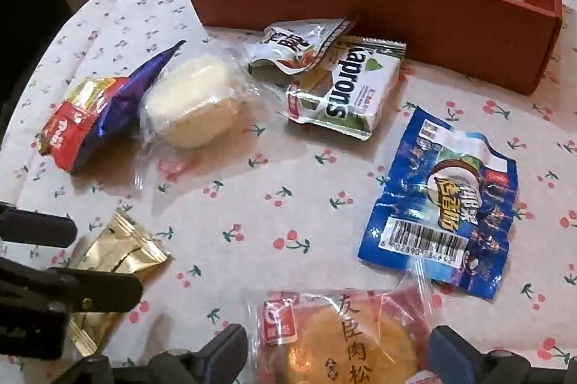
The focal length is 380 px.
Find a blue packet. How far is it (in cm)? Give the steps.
Pixel: (446, 206)
Edge pixels: (387, 182), (510, 226)
Apparent size = sqrt((510 - 387)^2 + (226 - 182)^2) = 131 px
Actual size ≈ 6.6 cm
Distance = focal length * actual size / apparent size = 380 * 6.6 / 131 = 19.1 cm
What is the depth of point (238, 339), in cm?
12.0
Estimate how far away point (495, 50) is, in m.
0.203
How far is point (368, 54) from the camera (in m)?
0.224
